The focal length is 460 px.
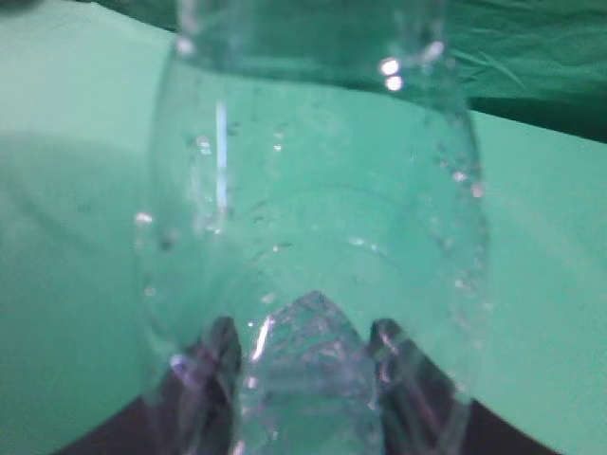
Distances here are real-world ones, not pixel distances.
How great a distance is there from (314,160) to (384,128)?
2.90 inches

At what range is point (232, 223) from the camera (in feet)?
0.958

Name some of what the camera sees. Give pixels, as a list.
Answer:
- bottle (313,237)

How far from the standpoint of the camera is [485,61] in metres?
0.443

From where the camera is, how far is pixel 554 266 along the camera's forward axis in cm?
28.1

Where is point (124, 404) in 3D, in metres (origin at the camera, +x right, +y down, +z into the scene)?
(-0.086, 0.092, 0.223)

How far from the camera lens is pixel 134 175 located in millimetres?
374

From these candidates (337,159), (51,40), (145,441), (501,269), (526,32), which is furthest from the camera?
(51,40)

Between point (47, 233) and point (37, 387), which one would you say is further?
point (47, 233)

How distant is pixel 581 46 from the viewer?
0.391 m

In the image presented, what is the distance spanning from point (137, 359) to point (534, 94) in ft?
1.289

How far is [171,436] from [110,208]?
302 millimetres

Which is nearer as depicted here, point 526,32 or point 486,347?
point 486,347

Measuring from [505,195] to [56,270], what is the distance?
12.13 inches

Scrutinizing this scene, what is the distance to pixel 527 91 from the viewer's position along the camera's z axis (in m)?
0.429

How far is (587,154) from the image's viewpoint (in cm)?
37.6

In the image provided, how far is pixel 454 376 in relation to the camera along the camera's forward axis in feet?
0.741

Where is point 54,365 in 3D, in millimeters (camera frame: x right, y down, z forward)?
(-129, 80, 242)
